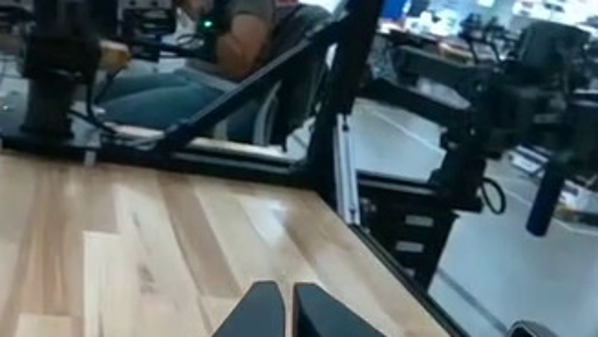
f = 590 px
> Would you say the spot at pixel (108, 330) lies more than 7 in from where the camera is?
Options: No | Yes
Yes
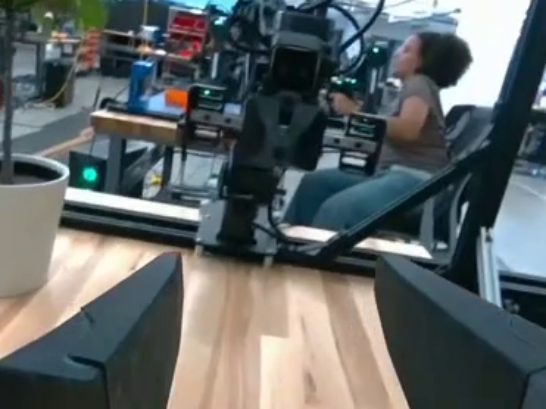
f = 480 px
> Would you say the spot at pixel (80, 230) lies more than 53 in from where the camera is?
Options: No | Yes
No
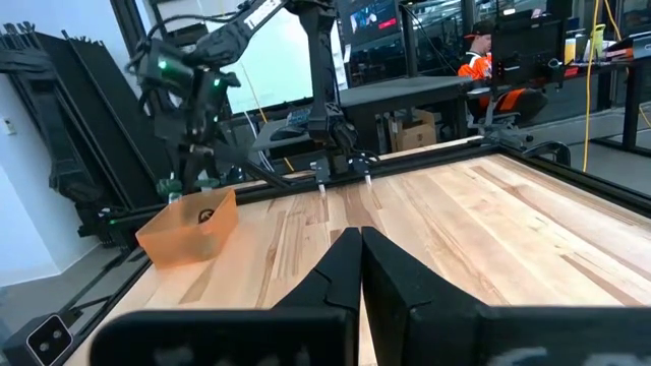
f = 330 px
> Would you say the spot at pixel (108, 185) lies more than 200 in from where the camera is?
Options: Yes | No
No
